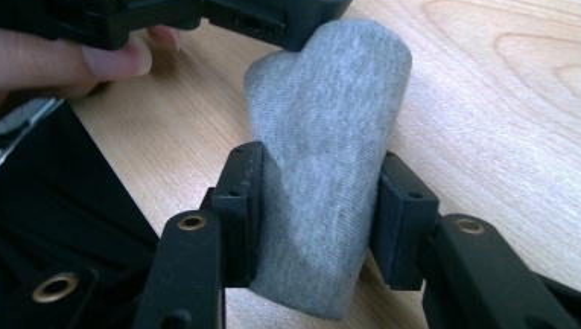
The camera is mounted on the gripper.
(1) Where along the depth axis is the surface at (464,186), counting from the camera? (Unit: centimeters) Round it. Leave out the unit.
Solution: 10
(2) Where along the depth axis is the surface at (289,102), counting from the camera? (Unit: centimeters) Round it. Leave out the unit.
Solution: 9
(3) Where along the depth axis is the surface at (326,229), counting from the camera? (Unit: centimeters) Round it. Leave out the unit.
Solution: 7
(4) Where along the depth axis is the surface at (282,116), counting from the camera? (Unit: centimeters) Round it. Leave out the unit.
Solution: 9
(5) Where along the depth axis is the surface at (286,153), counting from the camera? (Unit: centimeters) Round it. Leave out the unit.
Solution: 8
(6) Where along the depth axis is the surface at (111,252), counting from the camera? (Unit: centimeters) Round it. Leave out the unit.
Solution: 19
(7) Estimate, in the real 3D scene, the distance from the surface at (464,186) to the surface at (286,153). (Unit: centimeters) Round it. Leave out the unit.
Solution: 6
